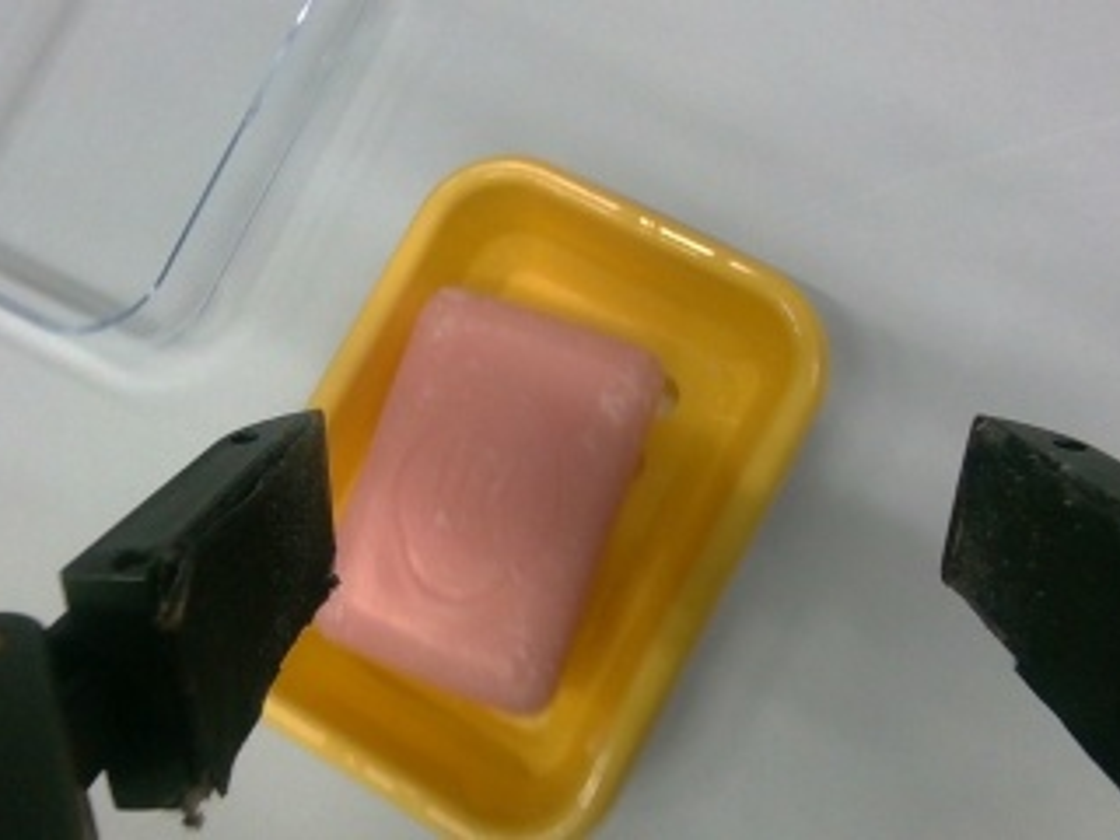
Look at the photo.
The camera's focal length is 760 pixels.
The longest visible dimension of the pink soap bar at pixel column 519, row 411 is 3 in.
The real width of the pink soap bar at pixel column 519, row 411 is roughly 2 in.
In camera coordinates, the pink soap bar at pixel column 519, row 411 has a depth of 6 in.
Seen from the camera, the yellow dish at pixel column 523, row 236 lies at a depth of 7 in.
